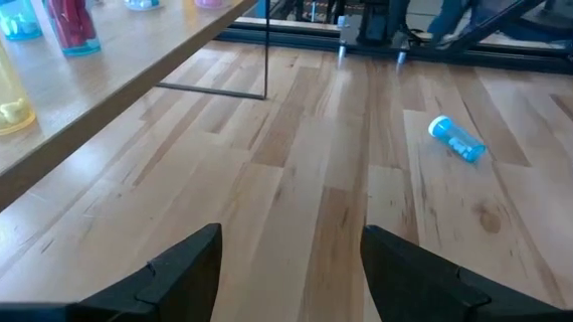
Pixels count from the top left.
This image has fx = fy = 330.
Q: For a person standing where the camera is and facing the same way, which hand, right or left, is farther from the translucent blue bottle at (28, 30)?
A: right
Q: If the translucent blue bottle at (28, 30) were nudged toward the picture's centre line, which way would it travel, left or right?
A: right
